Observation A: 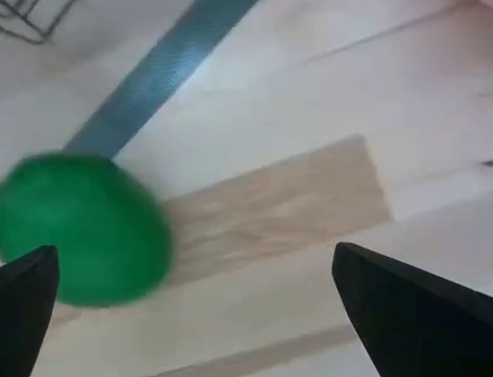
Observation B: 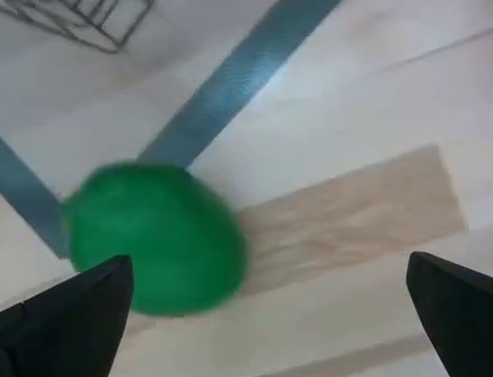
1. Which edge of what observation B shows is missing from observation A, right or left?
Left.
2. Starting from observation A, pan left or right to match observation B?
Left.
